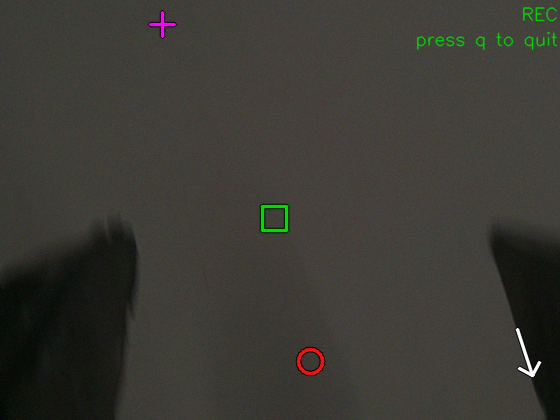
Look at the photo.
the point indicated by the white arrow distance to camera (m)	0.088
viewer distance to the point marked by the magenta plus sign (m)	0.189
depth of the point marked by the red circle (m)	0.146
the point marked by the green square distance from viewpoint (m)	0.162
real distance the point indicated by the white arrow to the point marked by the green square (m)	0.090
